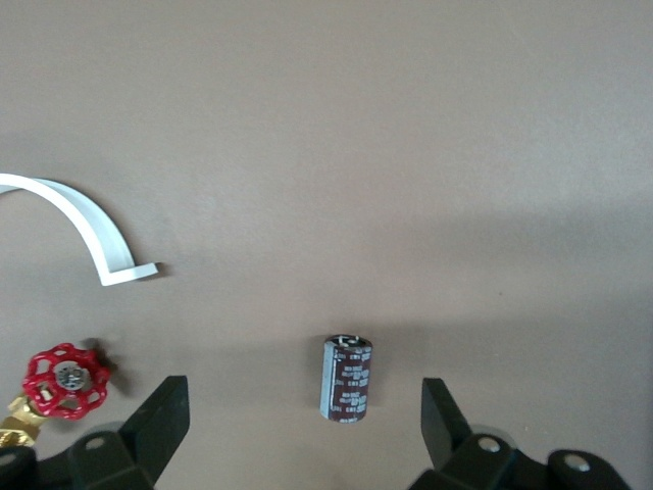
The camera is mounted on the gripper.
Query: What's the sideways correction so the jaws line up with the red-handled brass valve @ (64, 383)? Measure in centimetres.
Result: Looks like 15.7 cm to the left.
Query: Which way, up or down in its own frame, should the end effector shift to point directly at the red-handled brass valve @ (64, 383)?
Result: In gripper coordinates, pointing straight at the red-handled brass valve @ (64, 383) requires the gripper to move down.
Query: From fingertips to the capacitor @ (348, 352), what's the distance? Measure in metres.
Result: roughly 0.072 m
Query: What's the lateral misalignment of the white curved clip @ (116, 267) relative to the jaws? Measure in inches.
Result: 5.1 in to the left to line up with the white curved clip @ (116, 267).
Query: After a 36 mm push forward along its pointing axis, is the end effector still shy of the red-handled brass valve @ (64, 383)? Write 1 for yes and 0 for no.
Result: 1
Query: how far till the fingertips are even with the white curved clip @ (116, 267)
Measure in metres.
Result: Still 0.098 m.
